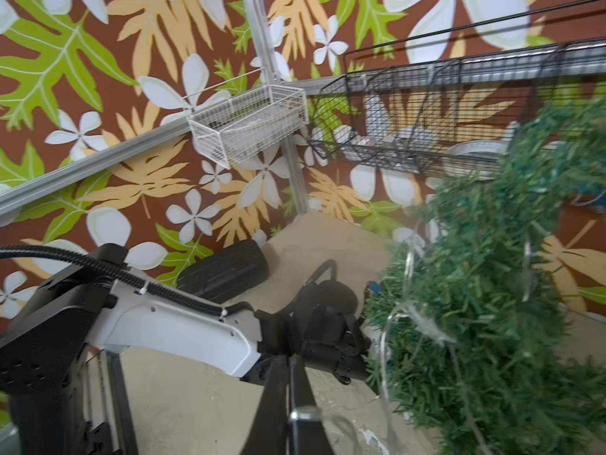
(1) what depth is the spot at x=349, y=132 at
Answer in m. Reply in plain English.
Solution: The z-distance from the camera to the spot at x=349, y=132 is 0.66 meters.
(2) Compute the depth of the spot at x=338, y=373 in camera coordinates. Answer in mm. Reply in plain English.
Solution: Along the camera's viewing axis, the spot at x=338, y=373 is 368 millimeters out.
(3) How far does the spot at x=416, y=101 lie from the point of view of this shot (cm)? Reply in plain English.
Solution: The spot at x=416, y=101 lies at roughly 50 centimeters from the camera.
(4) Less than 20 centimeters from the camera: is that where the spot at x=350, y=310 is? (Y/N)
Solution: N
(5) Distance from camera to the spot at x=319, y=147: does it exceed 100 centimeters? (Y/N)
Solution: N
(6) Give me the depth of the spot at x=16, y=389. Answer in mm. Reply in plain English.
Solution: The z-distance from the camera to the spot at x=16, y=389 is 221 millimeters.
